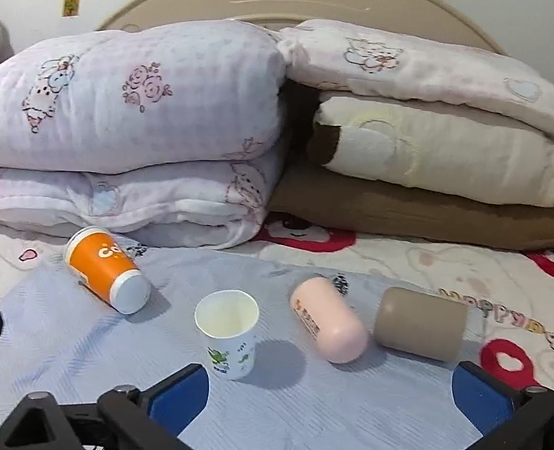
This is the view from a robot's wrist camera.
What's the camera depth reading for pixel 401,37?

Around 29.6 inches.

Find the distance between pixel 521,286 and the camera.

Around 23.8 inches.

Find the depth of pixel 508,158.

Around 24.2 inches.

